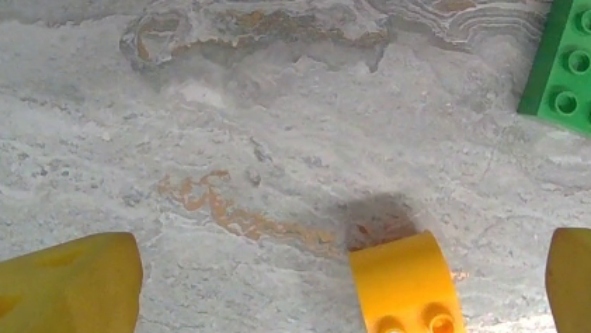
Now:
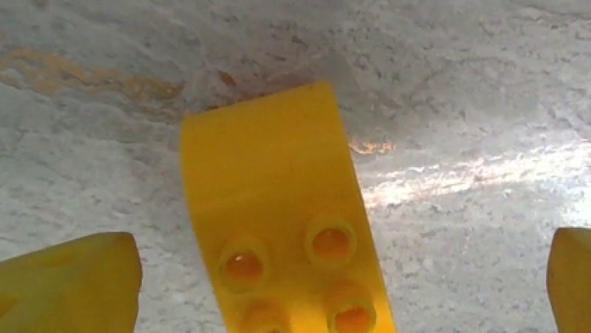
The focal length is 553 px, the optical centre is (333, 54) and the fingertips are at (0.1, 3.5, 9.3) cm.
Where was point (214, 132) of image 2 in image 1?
[372, 260]
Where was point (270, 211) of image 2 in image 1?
[407, 309]
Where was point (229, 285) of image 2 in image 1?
out of view
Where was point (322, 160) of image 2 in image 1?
[435, 278]
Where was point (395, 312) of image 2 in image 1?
out of view
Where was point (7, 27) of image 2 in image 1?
[235, 197]
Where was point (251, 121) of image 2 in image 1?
[393, 254]
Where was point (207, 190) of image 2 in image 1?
[371, 295]
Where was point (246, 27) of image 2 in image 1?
[375, 197]
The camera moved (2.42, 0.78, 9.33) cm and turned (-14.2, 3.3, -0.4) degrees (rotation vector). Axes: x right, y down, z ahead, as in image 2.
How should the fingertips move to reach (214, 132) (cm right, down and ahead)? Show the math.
Same point in image 1: (372, 260)
Lens distortion: small
Corrected for the turn = (372, 260) rotated by (14.2, -3.3, 0.4) degrees = (338, 114)
Parallax in x = 338 − 214 = 124 px
Pixels from centre = 338 − 333 = 5 px
Depth = (focal length × move right − pixels from centre × move ahead) / parallax = (553 × 2.42 − 5 × 9.33) / 124 = (1338.26 − 46.65) / 124 = 1291.61 / 124 = 10.4 cm
Right of the camera = (x − centre x) × depth / focal length = (214 − 333) × 10.4 / 553 = -2.2 cm
Down from the camera = (y − centre y) × depth / focal length = (132 − 54) × 10.4 / 553 = 1.5 cm
From the fingertips = (right, down, depth) − fingertips = (-2.2, 1.5, 10.4) − (0.1, 3.5, 9.3) = (-2.3, -2.0, 1.1) cm
Would closing now pinch that exact spot? no
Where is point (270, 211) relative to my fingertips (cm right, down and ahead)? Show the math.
Same point in image 1: (407, 309)
Lens distortion: small
Corrected for the turn = (407, 309) rotated by (14.2, -3.3, 0.4) degrees = (369, 156)
Parallax in x = 369 − 270 = 99 px
Pixels from centre = 369 − 333 = 36 px
Depth = (focal length × move right − pixels from centre × move ahead) / parallax = (553 × 2.42 − 36 × 9.33) / 99 = (1338.26 − 335.88) / 99 = 1002.38 / 99 = 10.1 cm
Right of the camera = (x − centre x) × depth / focal length = (270 − 333) × 10.1 / 553 = -1.2 cm
Down from the camera = (y − centre y) × depth / focal length = (211 − 54) × 10.1 / 553 = 2.9 cm
From the fingertips = (right, down, depth) − fingertips = (-1.2, 2.9, 10.1) − (0.1, 3.5, 9.3) = (-1.3, -0.6, 0.8) cm
Would closing now pinch that exact spot? maybe
